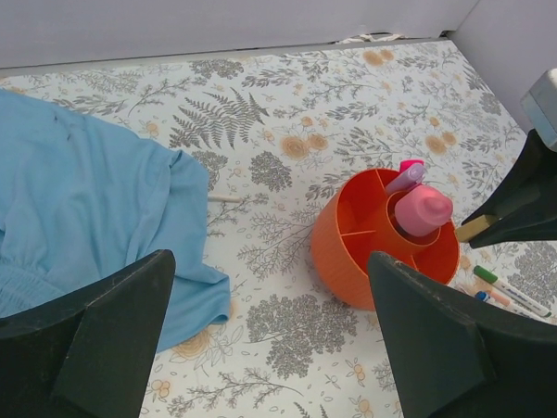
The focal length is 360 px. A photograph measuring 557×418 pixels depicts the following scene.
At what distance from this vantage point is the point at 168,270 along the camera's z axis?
141 mm

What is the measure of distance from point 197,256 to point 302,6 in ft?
1.477

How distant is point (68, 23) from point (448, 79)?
65.8cm

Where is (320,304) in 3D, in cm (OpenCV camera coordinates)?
(4.8, 11.0, 41.9)

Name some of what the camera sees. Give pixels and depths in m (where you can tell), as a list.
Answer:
- blue cloth [77, 203]: 0.359 m
- small beige block [474, 228]: 0.321 m
- round orange bowl [353, 260]
- small pink bottle [422, 209]: 0.326 m

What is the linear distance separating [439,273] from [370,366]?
0.420 ft

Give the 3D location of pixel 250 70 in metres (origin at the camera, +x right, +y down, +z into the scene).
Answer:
(-0.043, -0.213, 0.564)

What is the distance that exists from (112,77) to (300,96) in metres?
0.271

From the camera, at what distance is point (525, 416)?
2.41 inches

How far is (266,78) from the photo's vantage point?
567 millimetres

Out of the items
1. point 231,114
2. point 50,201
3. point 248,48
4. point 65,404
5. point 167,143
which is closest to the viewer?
point 65,404

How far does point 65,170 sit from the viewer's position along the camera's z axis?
38.1 cm

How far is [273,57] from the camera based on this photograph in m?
0.595

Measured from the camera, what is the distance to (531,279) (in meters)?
0.540

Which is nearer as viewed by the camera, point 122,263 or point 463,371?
point 463,371

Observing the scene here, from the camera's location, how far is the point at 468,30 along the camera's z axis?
2.640ft

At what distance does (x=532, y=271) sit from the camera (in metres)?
0.548

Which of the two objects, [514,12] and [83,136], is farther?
[514,12]
